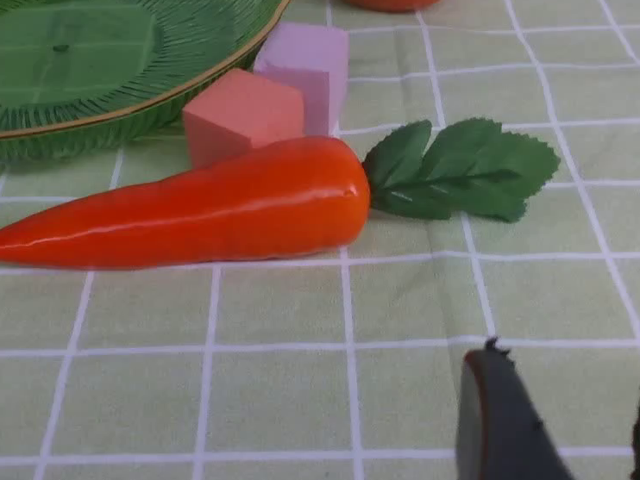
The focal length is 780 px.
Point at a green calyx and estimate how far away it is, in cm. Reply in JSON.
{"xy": [485, 167], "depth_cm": 26.7}
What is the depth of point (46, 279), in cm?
29.6
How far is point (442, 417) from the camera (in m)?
0.243
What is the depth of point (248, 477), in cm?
23.3
